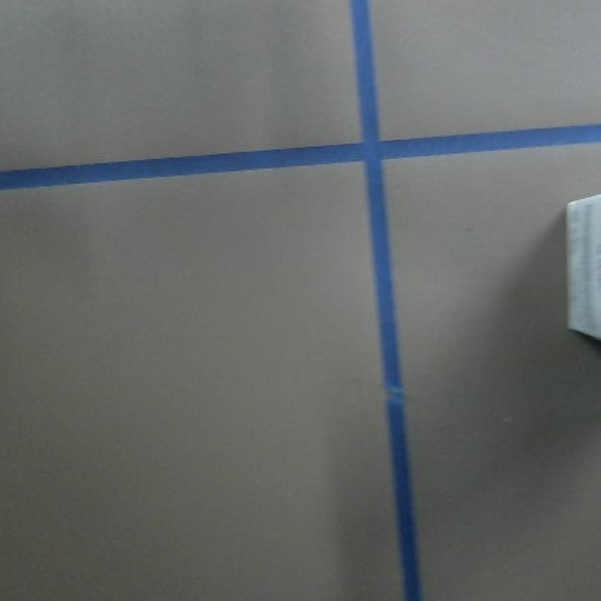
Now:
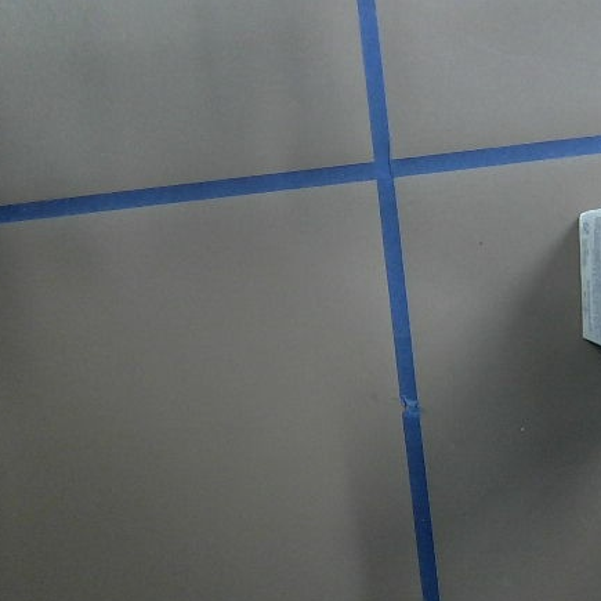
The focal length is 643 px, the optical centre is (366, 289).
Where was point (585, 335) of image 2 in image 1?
[571, 324]
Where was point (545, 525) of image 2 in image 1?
[528, 518]
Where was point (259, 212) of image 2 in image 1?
[242, 191]
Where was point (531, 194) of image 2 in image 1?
[521, 180]
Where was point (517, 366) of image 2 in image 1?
[503, 355]
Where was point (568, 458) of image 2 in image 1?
[553, 449]
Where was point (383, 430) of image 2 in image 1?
[366, 418]
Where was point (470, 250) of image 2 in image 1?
[458, 236]
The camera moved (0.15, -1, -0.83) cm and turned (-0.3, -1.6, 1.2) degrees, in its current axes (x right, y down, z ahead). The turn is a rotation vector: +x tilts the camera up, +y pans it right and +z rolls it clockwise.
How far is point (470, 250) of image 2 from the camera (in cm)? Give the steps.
Match in image 1: (458, 236)
Lens distortion: small
Corrected for the turn = (458, 236) rotated by (0.3, 1.6, -1.2) degrees = (475, 230)
Parallax in y = 230 - 250 = -20 px
Pixels from centre = 230 - 289 = -59 px
Depth = (focal length * move down - pixels from centre * move ahead) / parallax = (643 * (-1) - (-59) * (-0.83)) / (-20) = (-643 - 48.97) / (-20) = -691.97 / (-20) = 34.6 cm
